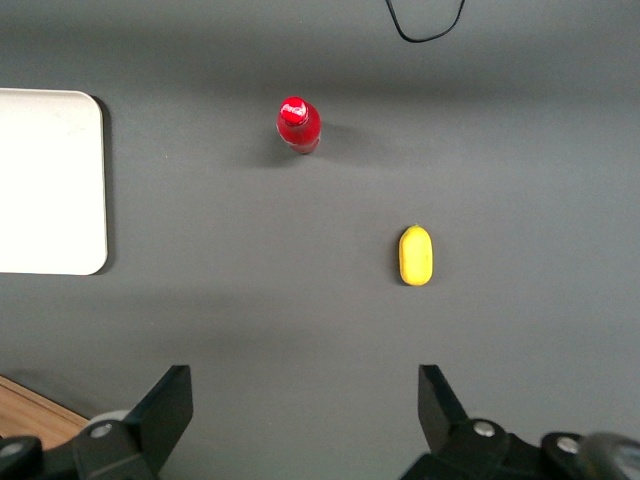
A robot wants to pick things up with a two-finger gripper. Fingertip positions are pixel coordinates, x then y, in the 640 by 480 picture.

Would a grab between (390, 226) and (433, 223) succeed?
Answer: No

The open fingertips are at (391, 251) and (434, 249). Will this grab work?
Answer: Yes

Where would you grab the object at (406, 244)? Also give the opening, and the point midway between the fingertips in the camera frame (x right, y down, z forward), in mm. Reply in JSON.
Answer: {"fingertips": [[391, 255], [434, 253]], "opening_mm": 64, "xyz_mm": [129, 20, 568]}

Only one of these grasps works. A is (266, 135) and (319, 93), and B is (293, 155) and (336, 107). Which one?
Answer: A

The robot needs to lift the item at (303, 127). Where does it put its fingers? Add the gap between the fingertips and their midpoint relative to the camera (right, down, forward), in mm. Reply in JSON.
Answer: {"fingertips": [[274, 132], [321, 114]], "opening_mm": 54, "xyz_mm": [-29, -125, 411]}

